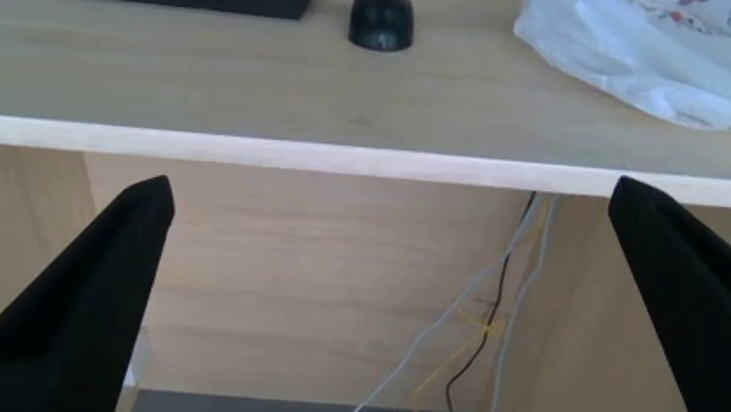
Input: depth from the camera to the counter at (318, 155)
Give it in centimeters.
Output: 32.6cm.
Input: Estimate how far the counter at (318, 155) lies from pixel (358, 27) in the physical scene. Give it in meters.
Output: 0.174m.
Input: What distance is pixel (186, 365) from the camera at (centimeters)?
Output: 124.0cm.
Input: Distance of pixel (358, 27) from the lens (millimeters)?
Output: 457mm.
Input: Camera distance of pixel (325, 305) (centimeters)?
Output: 109.5cm.
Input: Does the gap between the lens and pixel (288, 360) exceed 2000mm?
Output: No.
